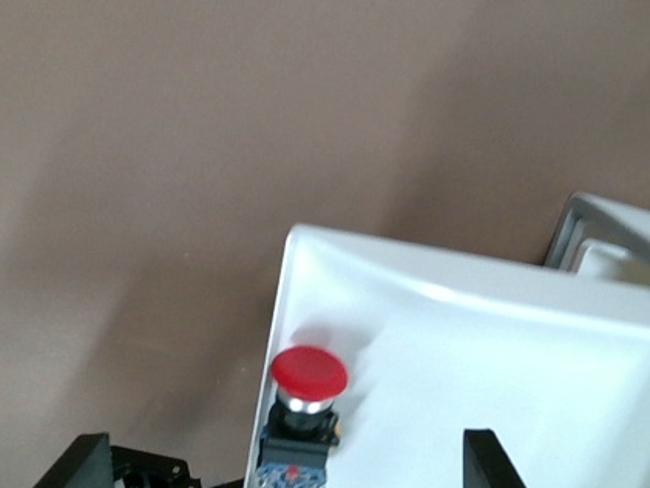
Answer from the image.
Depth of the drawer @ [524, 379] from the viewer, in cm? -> Roughly 31.6 cm from the viewpoint.
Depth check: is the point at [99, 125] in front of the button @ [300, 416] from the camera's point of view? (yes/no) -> No
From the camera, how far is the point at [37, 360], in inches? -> I'd say 20.4 in.
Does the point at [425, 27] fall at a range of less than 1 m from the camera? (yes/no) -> Yes
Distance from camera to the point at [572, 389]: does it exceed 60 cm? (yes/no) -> No
